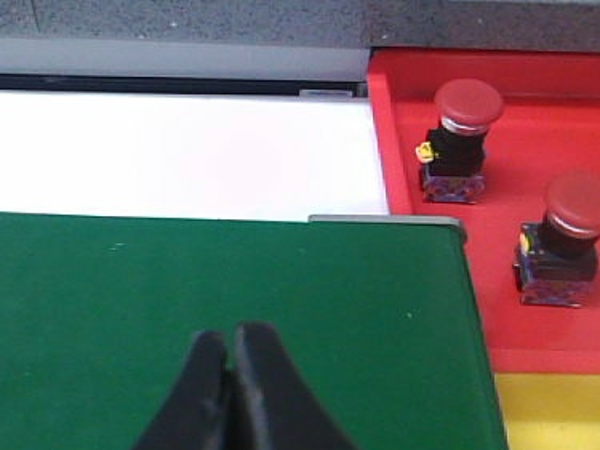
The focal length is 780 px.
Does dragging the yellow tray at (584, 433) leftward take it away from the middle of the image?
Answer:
No
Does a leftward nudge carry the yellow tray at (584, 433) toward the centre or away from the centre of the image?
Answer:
Toward the centre
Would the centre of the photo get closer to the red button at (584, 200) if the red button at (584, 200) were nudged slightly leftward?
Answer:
Yes
